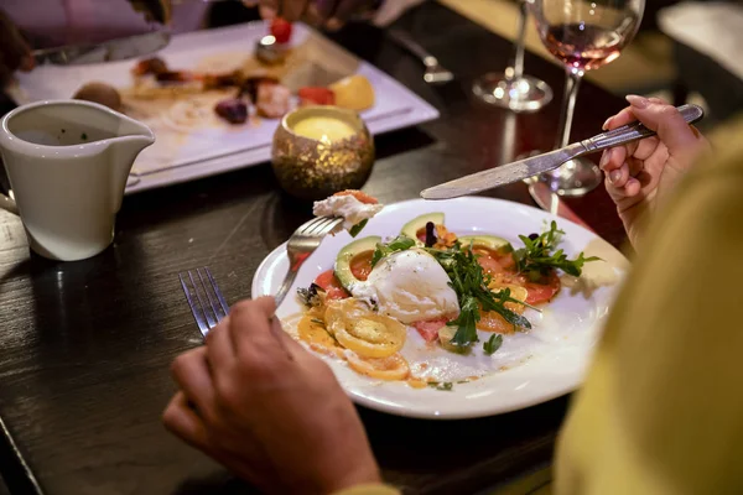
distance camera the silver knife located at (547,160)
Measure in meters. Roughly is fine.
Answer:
0.92 m
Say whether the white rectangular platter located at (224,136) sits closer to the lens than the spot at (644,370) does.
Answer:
no
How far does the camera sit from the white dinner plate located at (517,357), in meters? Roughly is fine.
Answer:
0.84 m
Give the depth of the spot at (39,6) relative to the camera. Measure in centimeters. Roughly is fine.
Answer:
134 cm
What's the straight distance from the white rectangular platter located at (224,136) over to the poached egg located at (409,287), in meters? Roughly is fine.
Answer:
0.33 m
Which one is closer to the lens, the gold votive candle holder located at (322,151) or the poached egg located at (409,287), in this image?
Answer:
the poached egg
